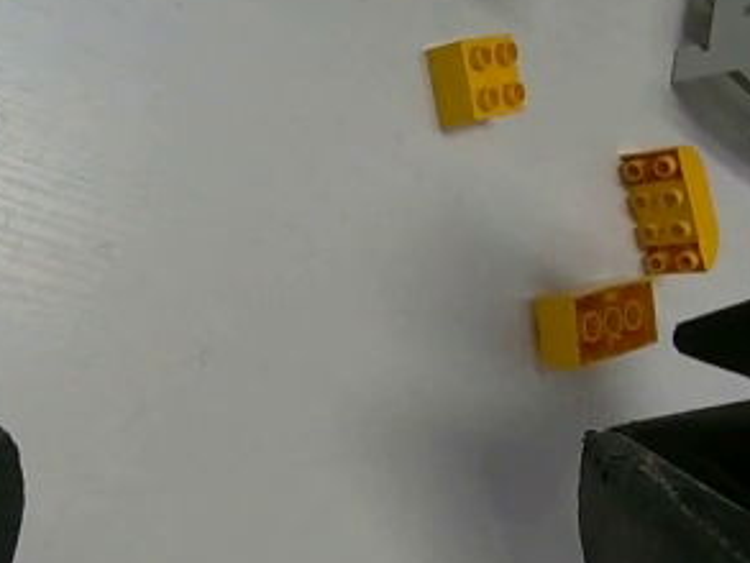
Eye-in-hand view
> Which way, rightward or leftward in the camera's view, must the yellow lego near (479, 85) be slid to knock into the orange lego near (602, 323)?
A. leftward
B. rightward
B
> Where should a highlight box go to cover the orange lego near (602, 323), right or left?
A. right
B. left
A
